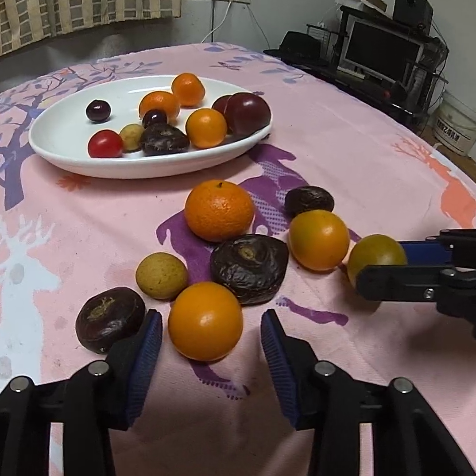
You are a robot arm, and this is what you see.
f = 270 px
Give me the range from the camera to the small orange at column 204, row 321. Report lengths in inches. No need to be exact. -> 4
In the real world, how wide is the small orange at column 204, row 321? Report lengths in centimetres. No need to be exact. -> 3
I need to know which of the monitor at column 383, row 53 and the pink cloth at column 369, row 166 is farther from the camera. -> monitor
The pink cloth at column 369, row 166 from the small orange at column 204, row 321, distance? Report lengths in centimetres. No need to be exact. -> 26
